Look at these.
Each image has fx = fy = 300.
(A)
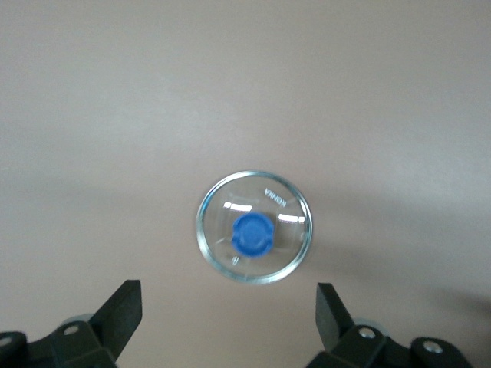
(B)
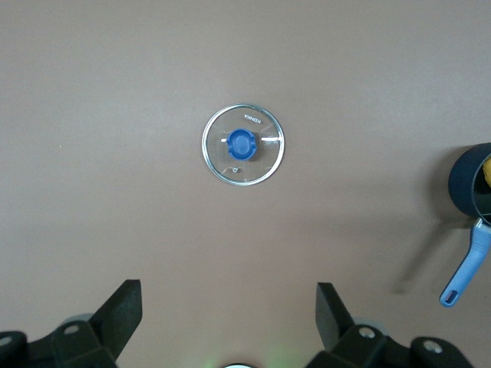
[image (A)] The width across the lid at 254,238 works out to 18 cm.
